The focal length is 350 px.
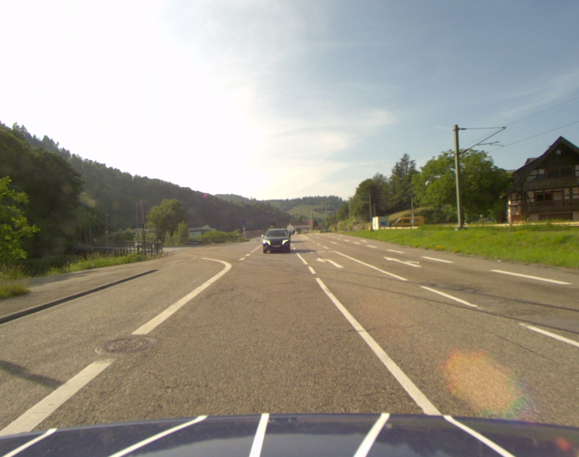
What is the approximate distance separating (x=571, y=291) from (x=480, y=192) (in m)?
48.1

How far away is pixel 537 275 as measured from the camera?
11.5m

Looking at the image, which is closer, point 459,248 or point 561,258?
point 561,258

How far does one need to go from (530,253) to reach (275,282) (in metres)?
10.9

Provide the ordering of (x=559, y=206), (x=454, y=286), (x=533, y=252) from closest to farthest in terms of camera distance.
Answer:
(x=454, y=286) < (x=533, y=252) < (x=559, y=206)

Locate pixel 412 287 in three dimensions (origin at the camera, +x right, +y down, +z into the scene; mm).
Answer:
(3238, 1607, 9731)

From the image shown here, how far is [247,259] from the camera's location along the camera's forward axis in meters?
20.2

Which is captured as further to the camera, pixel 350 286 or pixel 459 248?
pixel 459 248

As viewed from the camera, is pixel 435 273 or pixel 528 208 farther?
pixel 528 208

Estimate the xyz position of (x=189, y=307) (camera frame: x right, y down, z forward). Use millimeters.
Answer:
(-2272, 1785, 7757)

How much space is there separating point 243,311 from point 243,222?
45.3 m

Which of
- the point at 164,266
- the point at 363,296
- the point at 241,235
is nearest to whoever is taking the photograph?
the point at 363,296

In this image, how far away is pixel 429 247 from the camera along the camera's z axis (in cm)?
2263

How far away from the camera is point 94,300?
28.0ft

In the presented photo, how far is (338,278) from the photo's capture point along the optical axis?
11.5 m

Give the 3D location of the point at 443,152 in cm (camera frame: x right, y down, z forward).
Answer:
(2409, -1190, 5839)

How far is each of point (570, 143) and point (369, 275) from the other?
4002 cm

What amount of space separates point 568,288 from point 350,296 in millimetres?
5448

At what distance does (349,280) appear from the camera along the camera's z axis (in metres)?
11.1

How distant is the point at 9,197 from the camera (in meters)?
17.2

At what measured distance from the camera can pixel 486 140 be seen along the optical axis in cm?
2526

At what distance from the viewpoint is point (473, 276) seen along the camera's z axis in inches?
459

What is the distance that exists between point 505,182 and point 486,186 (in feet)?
9.55
